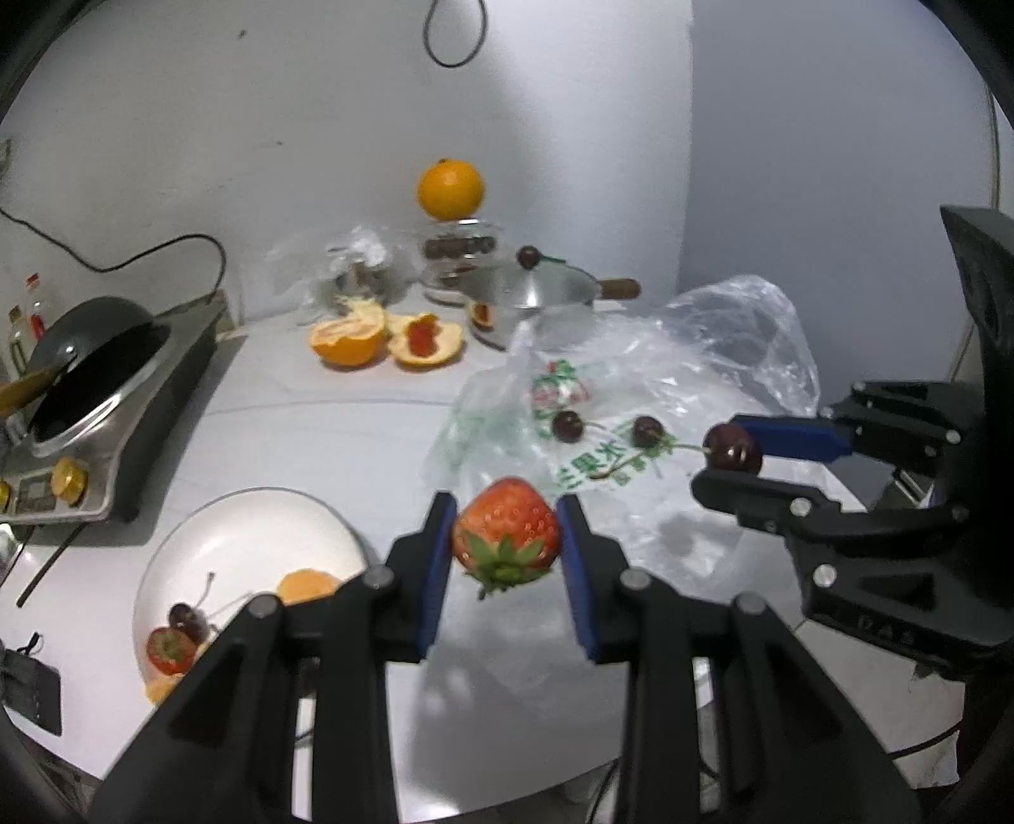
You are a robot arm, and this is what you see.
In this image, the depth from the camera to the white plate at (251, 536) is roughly 22 cm.
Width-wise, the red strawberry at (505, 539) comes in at 3 cm.
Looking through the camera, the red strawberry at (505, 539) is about 10 cm away.
